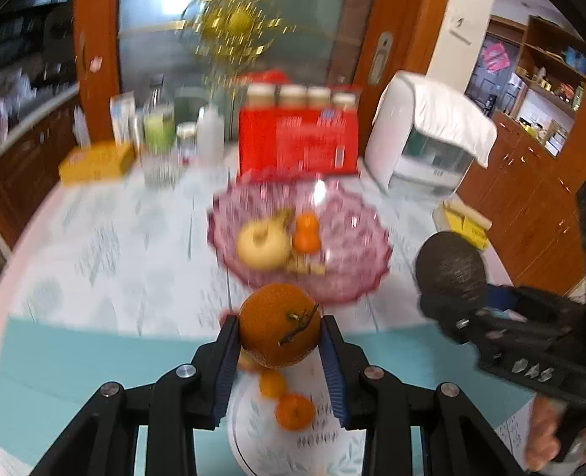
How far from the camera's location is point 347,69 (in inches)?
22.11

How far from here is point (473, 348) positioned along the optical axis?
35.7 cm

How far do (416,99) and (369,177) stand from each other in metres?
0.26

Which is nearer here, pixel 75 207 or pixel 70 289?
pixel 70 289

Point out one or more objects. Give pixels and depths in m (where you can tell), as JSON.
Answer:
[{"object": "tangerine", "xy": [279, 324], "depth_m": 0.103}, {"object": "pink glass dish", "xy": [345, 263]}, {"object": "pear-like yellow fruit", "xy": [263, 246], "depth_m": 0.322}, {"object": "white round plate", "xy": [311, 461], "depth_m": 0.216}]

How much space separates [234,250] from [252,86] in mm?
322

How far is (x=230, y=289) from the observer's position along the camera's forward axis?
0.36 meters

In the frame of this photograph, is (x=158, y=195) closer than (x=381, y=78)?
Yes

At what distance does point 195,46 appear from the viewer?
466 mm

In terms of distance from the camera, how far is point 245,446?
0.22 m

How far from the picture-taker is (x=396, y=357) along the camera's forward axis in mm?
330

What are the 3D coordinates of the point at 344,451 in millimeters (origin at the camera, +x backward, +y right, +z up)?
(-229, 68, -253)

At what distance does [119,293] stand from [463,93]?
0.97m

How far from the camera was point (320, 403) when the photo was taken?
0.885 feet

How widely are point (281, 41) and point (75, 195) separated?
0.59 meters

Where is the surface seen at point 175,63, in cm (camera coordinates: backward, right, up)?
(-48.7, -27.8, 44.0)

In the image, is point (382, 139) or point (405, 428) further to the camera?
point (382, 139)

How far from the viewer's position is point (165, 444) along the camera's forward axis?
3.9 cm
